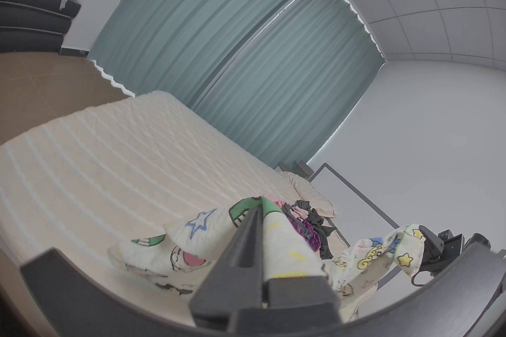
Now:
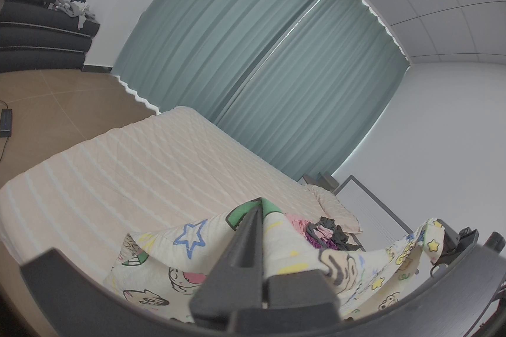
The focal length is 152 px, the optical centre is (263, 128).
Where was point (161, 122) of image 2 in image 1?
[139, 103]
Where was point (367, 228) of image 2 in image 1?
[341, 212]
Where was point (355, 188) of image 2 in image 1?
[330, 176]
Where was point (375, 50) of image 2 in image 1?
[351, 46]
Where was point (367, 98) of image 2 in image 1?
[342, 91]
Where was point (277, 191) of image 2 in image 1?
[254, 175]
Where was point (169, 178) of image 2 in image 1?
[147, 154]
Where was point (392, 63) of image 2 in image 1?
[368, 59]
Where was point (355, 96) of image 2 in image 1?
[330, 88]
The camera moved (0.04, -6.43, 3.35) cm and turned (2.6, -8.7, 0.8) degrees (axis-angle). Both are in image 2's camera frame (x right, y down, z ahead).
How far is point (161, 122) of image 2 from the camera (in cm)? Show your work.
Match in image 1: (139, 103)
Lens distortion: too large to triangulate
Depth ≈ 81.7 cm
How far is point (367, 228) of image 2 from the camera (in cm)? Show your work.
Match in image 1: (341, 212)
Lens distortion: too large to triangulate
Depth ≈ 114.6 cm
